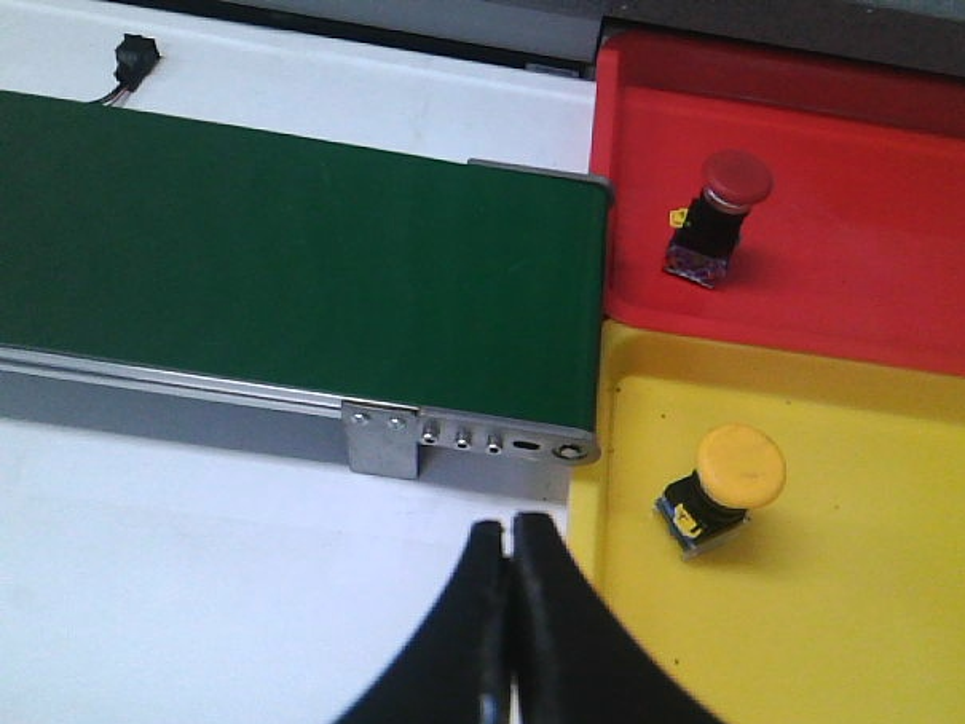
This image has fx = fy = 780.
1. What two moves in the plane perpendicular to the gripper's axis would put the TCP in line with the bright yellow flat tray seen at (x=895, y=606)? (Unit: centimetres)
18.2 cm to the right, 17.1 cm down
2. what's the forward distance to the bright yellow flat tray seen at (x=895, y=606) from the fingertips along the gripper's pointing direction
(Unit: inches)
about 8.6 in
